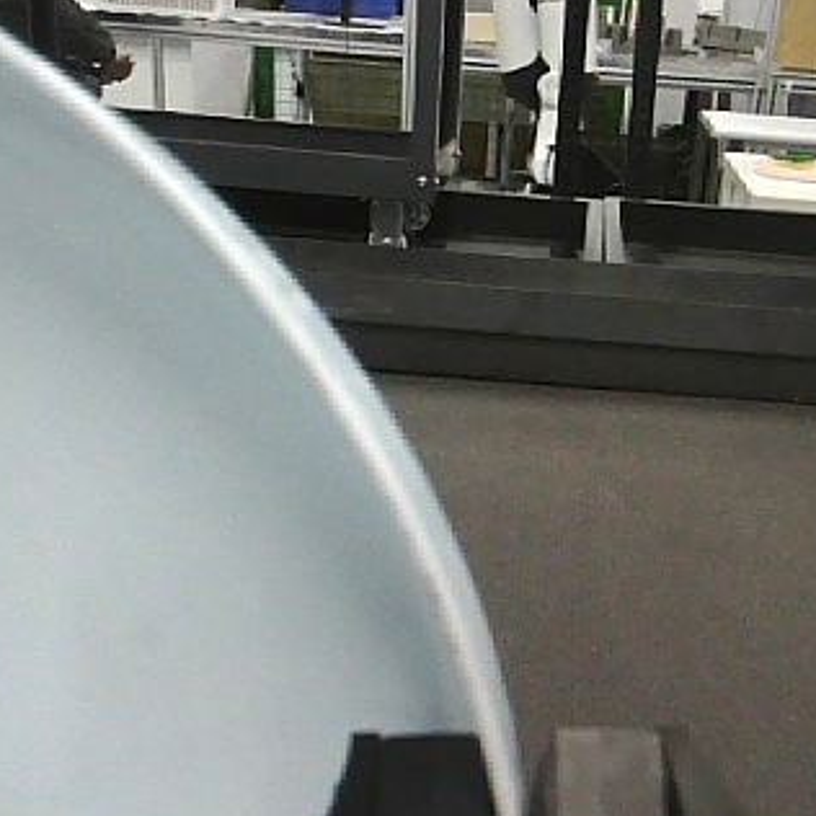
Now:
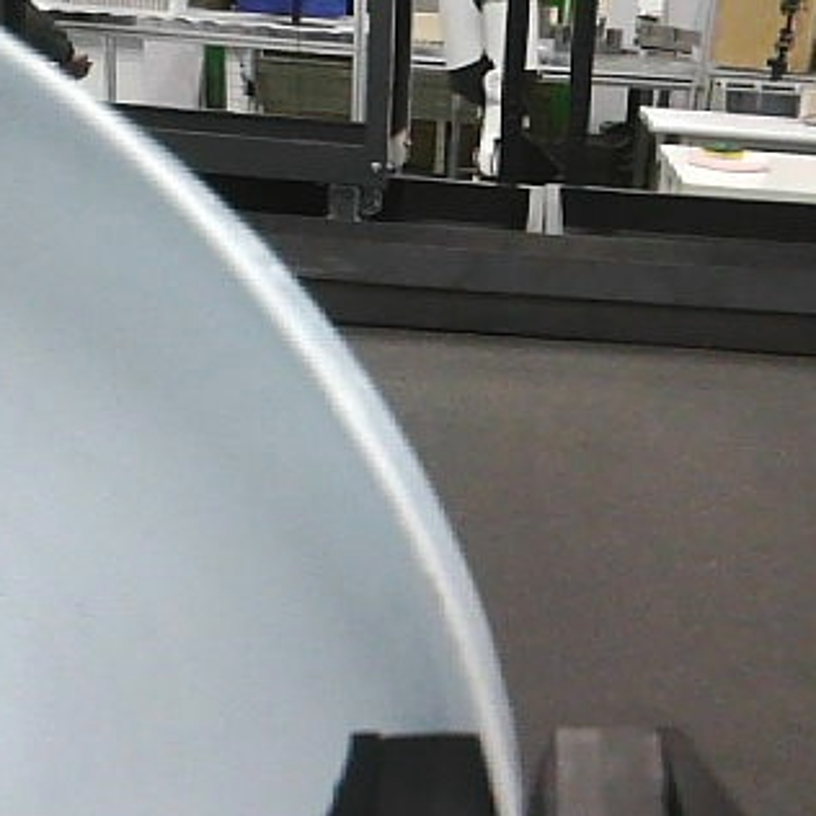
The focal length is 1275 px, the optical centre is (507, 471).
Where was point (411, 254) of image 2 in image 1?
[461, 292]
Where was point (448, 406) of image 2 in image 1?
[501, 477]
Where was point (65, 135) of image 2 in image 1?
moved
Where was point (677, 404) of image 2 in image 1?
[769, 474]
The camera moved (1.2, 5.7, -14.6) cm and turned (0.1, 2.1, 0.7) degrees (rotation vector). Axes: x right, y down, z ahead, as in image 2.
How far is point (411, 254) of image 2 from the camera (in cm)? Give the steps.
In image 1: (461, 292)
Lens distortion: small
Corrected for the turn = (461, 292) rotated by (-0.1, -2.1, -0.7) degrees = (412, 295)
Shift in y = 295 − 254 = 41 px
Pixels from centre = 295 − 471 = -176 px
Depth = (focal length × move down − pixels from centre × move ahead) ÷ shift = (1275 × 5.7 − (-176) × (-14.6)) ÷ 41 = (7267.5 − 2569.6) ÷ 41 = 4697.9 ÷ 41 = 114.6 cm
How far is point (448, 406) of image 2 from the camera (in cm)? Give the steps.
In image 1: (501, 477)
Lens distortion: small
Corrected for the turn = (501, 477) rotated by (-0.1, -2.1, -0.7) degrees = (454, 480)
Shift in y = 480 − 406 = 74 px
Pixels from centre = 480 − 471 = 9 px
Depth = (focal length × move down − pixels from centre × move ahead) ÷ shift = (1275 × 5.7 − 9 × (-14.6)) ÷ 74 = (7267.5 − (-131.4)) ÷ 74 = 7398.9 ÷ 74 = 100.0 cm
